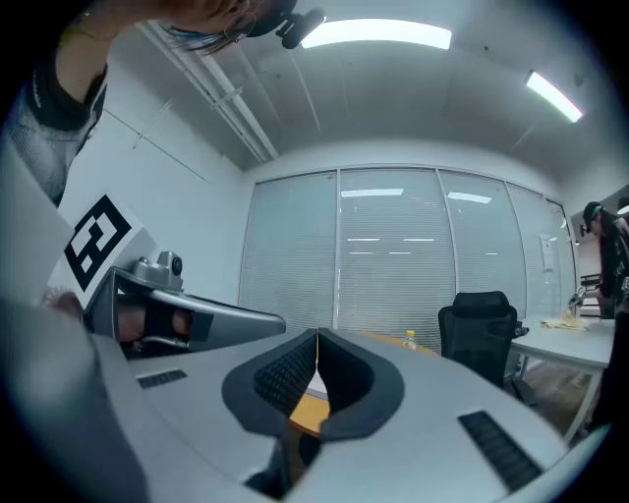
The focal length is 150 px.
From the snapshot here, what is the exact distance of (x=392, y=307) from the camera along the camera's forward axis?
1.137m

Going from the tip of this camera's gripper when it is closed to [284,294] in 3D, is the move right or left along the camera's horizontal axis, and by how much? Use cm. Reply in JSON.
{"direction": "left", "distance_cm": 30.1}

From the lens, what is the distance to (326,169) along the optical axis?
1545mm

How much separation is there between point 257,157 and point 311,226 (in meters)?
1.356

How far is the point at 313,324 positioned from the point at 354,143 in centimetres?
210.3

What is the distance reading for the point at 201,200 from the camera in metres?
1.271

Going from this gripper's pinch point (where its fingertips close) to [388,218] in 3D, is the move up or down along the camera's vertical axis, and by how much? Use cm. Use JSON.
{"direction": "up", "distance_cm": 39.0}

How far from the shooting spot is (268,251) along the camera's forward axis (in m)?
1.539

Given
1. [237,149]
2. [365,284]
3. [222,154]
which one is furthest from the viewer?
[237,149]

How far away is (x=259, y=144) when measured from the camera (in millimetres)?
1590

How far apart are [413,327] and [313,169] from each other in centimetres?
191.2

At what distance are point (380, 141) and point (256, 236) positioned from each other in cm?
190.6

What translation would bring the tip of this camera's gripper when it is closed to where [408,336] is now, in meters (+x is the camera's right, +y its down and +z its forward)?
(0.475, 0.366, 0.522)

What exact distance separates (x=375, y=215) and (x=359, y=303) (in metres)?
0.822

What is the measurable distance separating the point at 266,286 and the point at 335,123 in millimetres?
2395

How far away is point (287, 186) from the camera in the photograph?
1.664 meters

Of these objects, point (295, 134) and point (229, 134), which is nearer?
point (229, 134)

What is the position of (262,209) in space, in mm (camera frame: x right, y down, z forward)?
(-638, -534, 1677)

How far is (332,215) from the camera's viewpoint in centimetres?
144.0

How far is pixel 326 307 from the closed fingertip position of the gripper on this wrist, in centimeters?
125.0

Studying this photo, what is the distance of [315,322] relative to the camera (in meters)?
1.270

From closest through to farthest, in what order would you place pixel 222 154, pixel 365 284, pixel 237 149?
pixel 365 284 → pixel 222 154 → pixel 237 149

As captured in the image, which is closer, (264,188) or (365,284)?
(365,284)

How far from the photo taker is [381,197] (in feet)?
4.434

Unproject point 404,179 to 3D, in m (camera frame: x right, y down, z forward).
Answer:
(0.923, -0.788, 1.326)

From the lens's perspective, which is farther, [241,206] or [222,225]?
[241,206]

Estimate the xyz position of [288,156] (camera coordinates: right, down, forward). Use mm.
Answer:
(-376, -1319, 1773)
